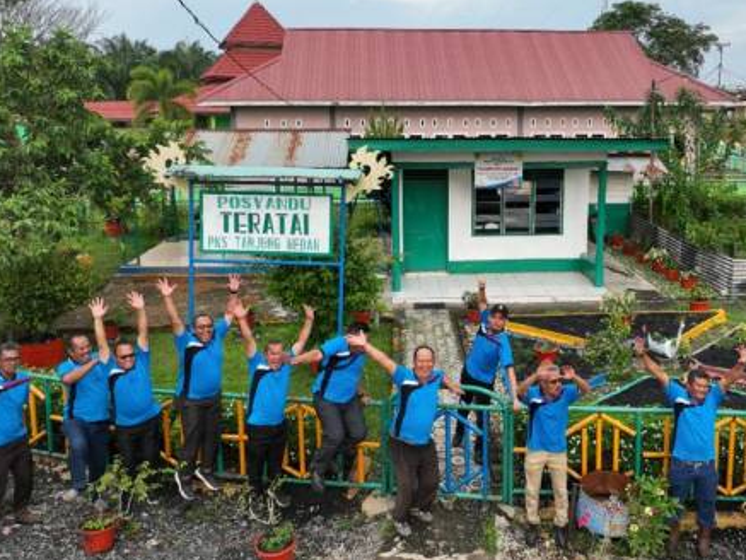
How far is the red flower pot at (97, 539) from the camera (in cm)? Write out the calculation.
Opposite edges: (81, 535), (117, 535)
True size ~ 28.8 cm
Size in pixels = 117 - 81 = 36 px
Focal length ~ 670 px
Distance from the camera = focal length * true size / size in pixels = 670 * 28.8 / 36 = 536.0 cm
